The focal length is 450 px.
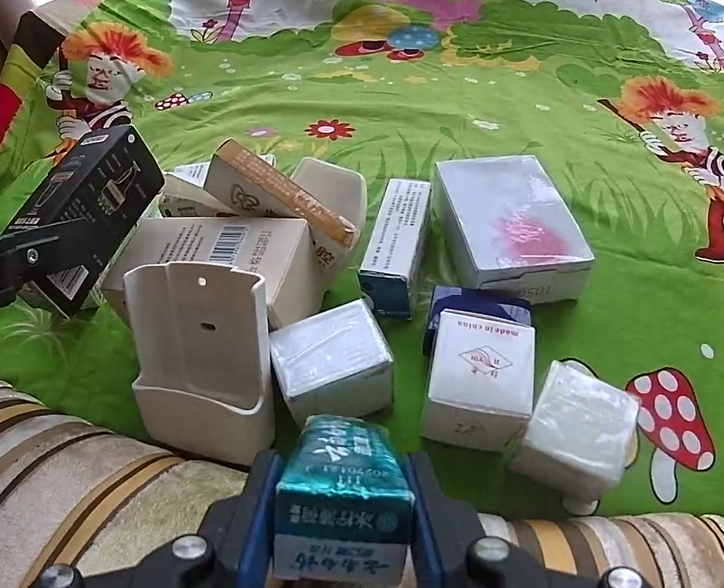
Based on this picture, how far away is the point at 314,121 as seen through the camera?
0.365 m

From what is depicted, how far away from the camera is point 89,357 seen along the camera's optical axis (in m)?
0.228

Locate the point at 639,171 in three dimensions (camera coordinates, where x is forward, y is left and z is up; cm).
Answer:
(30.7, -22.3, 10.5)

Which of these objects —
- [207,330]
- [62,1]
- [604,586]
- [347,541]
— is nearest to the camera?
[604,586]

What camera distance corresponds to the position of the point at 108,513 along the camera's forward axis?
0.120 m

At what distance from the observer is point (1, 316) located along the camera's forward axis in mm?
239

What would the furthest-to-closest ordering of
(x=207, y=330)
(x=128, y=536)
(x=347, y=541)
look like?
(x=207, y=330) > (x=128, y=536) > (x=347, y=541)

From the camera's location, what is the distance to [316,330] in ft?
0.602

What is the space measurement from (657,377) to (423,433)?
0.132 meters

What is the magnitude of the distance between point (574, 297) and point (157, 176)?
22.3 cm

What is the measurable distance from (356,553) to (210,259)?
0.481 ft

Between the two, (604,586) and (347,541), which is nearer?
(604,586)

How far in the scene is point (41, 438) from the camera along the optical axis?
0.492 ft

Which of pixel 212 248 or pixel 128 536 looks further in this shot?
pixel 212 248

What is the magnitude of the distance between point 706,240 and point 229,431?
0.332 m

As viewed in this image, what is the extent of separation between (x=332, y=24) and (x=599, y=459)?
51.5 cm

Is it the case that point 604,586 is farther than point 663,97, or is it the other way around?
point 663,97

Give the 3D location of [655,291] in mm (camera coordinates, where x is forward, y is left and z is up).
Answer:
(233, -177, 7)

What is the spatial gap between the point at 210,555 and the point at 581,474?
13.8 cm

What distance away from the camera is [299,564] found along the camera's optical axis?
0.090 meters

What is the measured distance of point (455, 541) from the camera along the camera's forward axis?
0.078 meters

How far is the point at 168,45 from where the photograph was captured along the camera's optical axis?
447mm

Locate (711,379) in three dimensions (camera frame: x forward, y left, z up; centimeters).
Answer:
(19.5, -19.6, -4.1)
